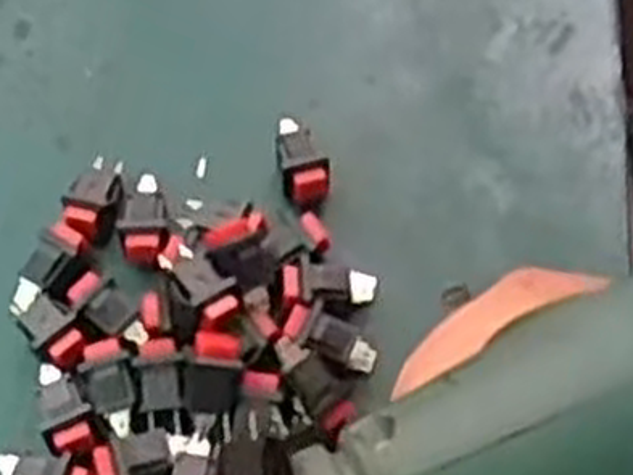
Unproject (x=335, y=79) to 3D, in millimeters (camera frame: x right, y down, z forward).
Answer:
(6, -49, 381)

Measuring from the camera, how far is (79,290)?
1.116 feet

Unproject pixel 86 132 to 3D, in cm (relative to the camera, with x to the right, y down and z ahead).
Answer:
(-7.1, -3.2, 37.7)

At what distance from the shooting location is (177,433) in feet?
1.050

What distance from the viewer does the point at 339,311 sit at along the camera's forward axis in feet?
1.105

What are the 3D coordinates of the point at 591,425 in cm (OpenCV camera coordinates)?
(3.7, 2.5, 16.7)

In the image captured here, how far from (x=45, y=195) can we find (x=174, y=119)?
0.149 feet

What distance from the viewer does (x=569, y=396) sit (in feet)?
0.556

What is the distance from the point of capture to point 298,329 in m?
0.330

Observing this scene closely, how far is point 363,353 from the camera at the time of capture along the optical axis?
1.091 feet

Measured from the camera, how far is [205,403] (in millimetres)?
325

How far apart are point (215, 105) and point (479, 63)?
0.084 m

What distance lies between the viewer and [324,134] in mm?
372

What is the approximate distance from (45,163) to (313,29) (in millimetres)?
94

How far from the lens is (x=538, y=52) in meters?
0.391

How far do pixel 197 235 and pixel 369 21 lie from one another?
98 millimetres

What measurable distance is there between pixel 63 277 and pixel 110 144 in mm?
52

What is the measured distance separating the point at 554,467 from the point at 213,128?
22.9cm
